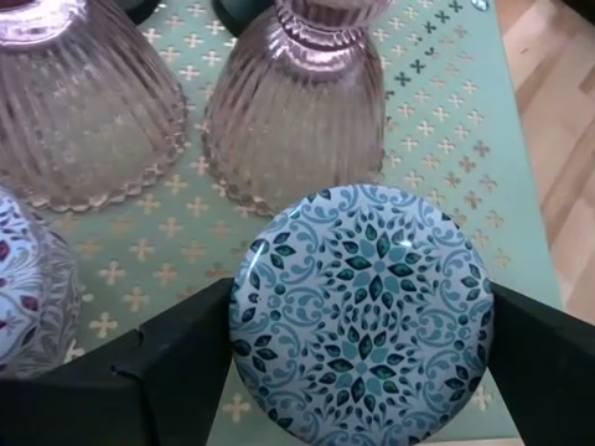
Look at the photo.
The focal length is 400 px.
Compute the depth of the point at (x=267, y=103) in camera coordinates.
11.0 centimeters
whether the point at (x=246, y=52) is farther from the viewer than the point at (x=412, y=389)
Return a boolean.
True
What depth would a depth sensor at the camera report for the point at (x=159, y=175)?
13.5 centimeters
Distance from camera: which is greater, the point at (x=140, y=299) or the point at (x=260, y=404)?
The point at (x=140, y=299)
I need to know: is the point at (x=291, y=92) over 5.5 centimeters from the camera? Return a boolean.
True
